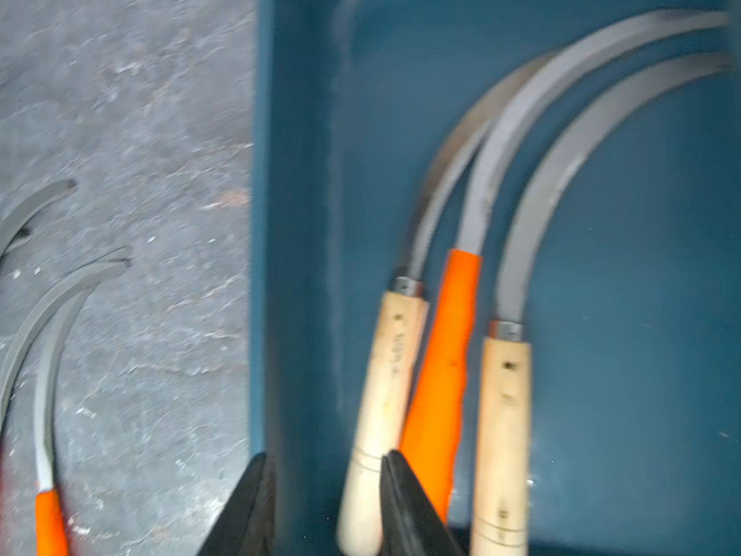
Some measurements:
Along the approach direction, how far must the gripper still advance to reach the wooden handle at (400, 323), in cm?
Around 10 centimetres forward.
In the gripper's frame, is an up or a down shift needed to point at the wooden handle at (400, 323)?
To aim directly at the wooden handle at (400, 323), the end effector must shift, in its own frame, down.
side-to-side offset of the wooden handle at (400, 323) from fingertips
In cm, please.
About 3 centimetres to the right.
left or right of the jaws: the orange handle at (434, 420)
The answer is right.
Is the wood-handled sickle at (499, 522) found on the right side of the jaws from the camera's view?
Yes.
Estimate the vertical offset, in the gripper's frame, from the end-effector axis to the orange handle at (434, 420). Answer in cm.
The up/down offset of the orange handle at (434, 420) from the tool axis, in the gripper's frame, is 6 centimetres down.
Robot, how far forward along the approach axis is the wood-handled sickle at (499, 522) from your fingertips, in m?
0.04 metres.
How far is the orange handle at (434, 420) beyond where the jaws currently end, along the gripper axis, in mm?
72 millimetres in the pointing direction.
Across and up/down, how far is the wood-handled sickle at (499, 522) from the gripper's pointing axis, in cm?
Go 8 centimetres to the right and 9 centimetres down.
